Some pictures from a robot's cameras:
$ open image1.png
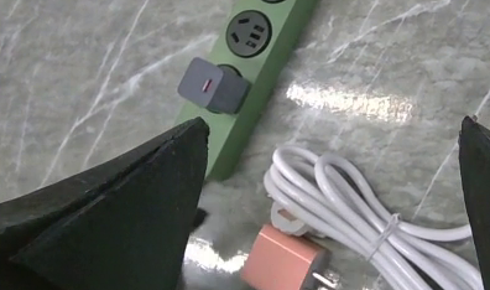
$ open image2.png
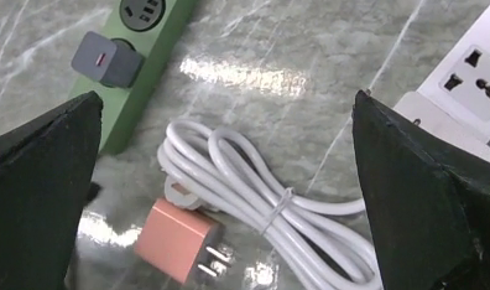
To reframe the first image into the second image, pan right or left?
right
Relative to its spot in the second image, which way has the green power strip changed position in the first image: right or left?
right
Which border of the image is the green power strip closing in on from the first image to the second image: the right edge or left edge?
left edge
